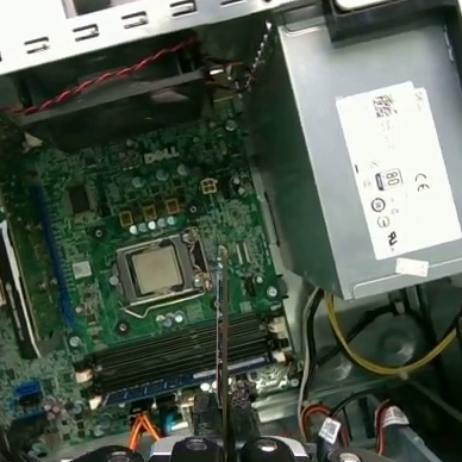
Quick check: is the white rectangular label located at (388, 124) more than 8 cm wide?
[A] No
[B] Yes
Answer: [A]
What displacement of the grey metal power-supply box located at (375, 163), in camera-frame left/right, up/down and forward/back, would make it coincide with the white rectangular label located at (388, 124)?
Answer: 0.6 cm to the right, then 1.8 cm up, then 0.0 cm back
